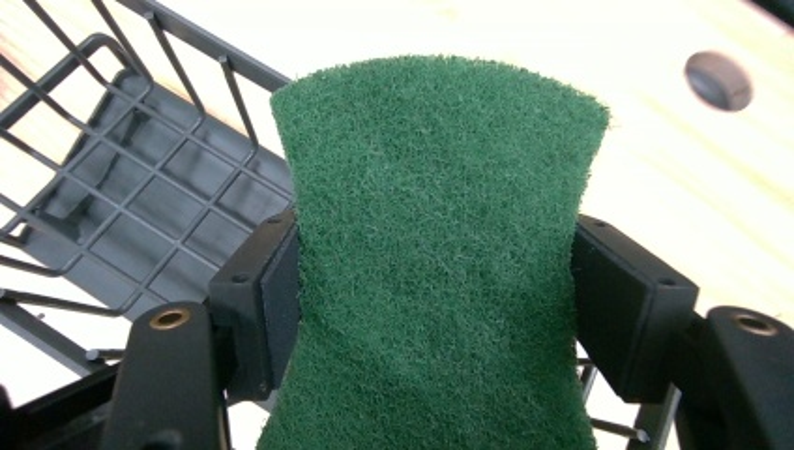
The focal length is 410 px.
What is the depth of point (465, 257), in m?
0.078
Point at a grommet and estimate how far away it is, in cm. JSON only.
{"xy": [718, 79], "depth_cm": 29.7}
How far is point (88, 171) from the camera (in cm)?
17.4
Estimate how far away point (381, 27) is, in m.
0.255
